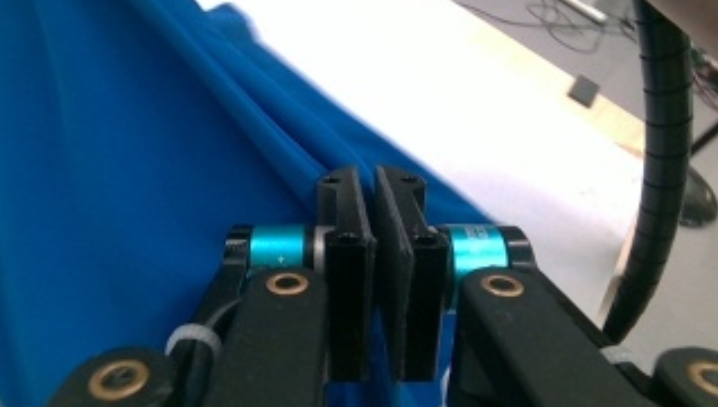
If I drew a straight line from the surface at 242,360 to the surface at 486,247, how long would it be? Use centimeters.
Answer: About 5.2 cm apart.
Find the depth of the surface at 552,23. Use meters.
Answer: 2.239 m, roughly.
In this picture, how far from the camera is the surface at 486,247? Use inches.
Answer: Depth: 3.6 in.
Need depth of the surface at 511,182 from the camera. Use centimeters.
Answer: The surface at 511,182 sits about 28.4 cm away.
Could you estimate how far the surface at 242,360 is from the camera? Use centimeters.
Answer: Approximately 5.9 cm.
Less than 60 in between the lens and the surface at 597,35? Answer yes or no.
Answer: no
